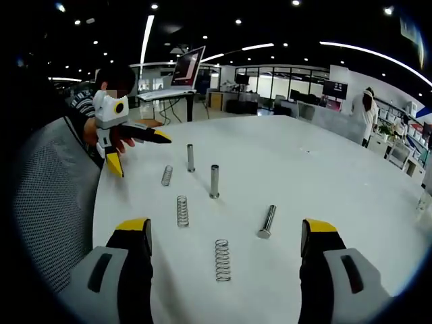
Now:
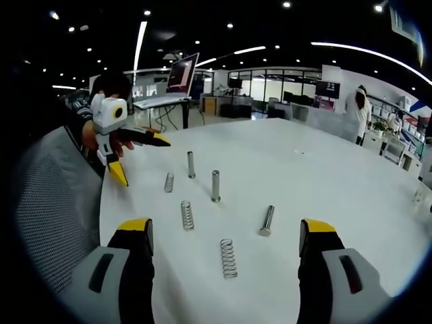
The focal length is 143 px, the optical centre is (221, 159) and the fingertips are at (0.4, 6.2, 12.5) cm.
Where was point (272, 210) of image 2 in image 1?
[274, 210]
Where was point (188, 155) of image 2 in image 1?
[188, 148]
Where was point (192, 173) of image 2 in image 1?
[192, 167]
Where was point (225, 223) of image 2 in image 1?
[222, 222]
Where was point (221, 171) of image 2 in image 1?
[221, 166]
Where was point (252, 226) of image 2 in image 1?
[251, 226]
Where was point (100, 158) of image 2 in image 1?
[99, 150]
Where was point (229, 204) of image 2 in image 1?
[228, 202]
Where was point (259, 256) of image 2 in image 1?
[256, 259]
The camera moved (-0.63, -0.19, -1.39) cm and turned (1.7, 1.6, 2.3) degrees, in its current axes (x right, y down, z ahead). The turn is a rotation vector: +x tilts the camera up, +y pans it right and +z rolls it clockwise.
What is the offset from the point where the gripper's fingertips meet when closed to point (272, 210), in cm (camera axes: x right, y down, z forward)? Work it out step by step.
Same point in image 1: (274, 210)
Lens distortion: small
With the camera's turn undone = (274, 210) rotated by (-1.7, -1.6, -2.3) degrees = (272, 212)
Parallax in y = 212 - 210 = 2 px, too small to triangulate
Depth ≈ 21.8 cm
Right of the camera ≈ 8.6 cm
Down from the camera ≈ 8.5 cm
Offset = (right, down, depth) - fingertips = (8.6, 8.5, 21.8) - (0.4, 6.2, 12.5) = (8.2, 2.3, 9.3) cm
Between the fingers? no
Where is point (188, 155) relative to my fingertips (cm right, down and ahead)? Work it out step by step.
Same point in image 1: (188, 148)
Lens distortion: small
With the camera's turn undone = (188, 148) rotated by (-1.7, -1.6, -2.3) degrees = (183, 154)
Parallax in x = 183 - 188 = -5 px, too small to triangulate
Depth ≈ 28.9 cm
Right of the camera = (x - centre x) * depth / focal length = (188 - 221) * 28.9 / 143 = -6.7 cm
Down from the camera = (y - centre y) * depth / focal length = (155 - 159) * 28.9 / 143 = -0.8 cm
Offset = (right, down, depth) - fingertips = (-6.7, -0.8, 28.9) - (0.4, 6.2, 12.5) = (-7.1, -7.0, 16.4) cm
Between the fingers? no
